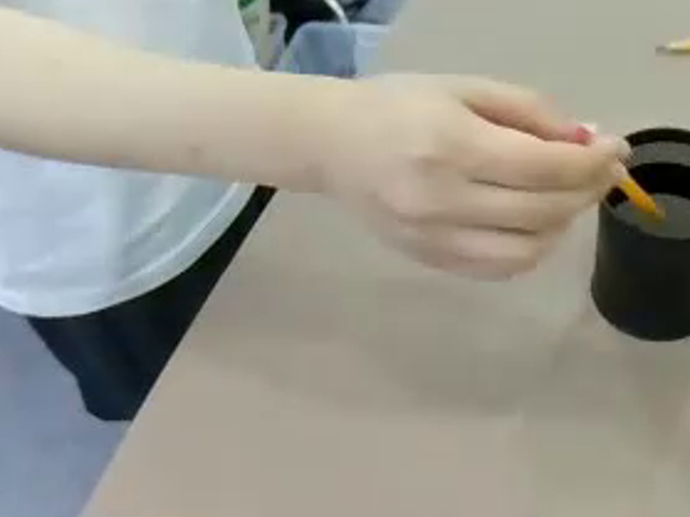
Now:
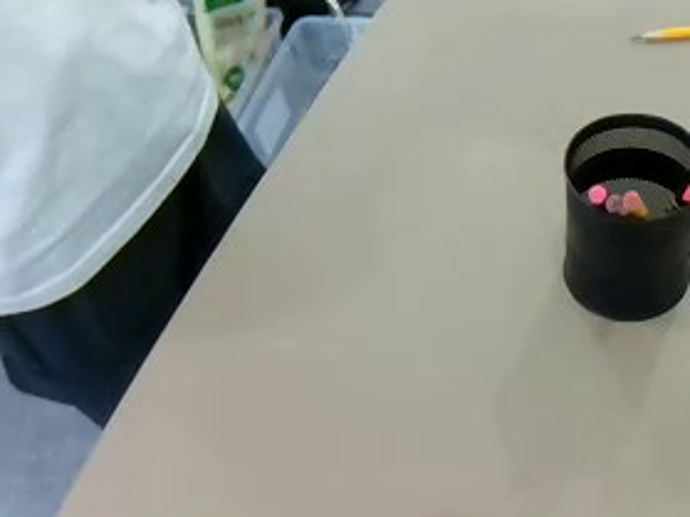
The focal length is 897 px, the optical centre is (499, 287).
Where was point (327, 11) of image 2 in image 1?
[331, 17]
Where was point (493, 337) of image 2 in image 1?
[520, 356]
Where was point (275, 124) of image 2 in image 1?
hidden
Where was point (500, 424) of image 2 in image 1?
[529, 446]
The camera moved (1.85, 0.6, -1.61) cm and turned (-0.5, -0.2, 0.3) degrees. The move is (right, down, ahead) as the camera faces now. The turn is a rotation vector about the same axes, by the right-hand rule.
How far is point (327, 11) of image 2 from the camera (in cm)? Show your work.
Match in image 1: (331, 17)
Lens distortion: too large to triangulate
Estimated depth ≈ 214.3 cm
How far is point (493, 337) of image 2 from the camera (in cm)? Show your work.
Match in image 1: (520, 356)
Lens distortion: small
With the camera's turn undone = (520, 356) rotated by (0.5, 0.2, -0.3) degrees = (523, 348)
Parallax in x = 523 − 493 = 30 px
Pixels from centre = 523 − 499 = 24 px
Depth = (focal length × move right − pixels from centre × move ahead) / parallax = (897 × 1.85 − 24 × (-1.61)) / 30 = (1659.45 − (-38.64)) / 30 = 1698.09 / 30 = 56.6 cm
